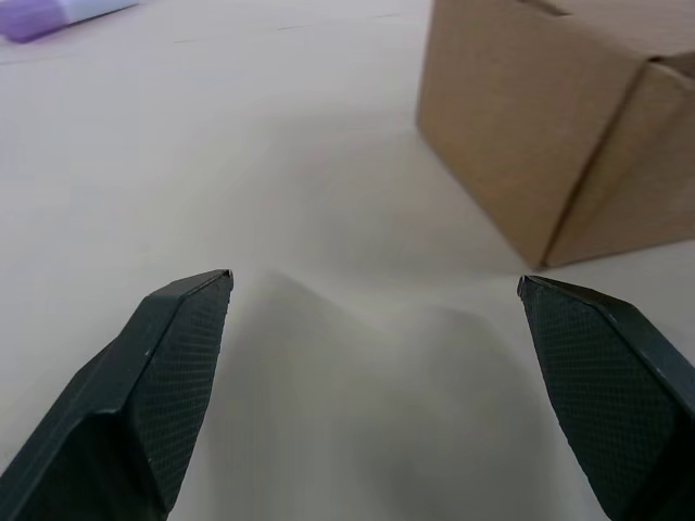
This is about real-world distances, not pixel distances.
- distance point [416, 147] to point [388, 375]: 0.106 m
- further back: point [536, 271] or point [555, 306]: Point [536, 271]
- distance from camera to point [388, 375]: 0.102 m
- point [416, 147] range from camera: 0.175 m
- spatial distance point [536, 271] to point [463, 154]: 0.050 m
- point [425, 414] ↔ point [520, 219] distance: 0.065 m
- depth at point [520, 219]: 0.125 m
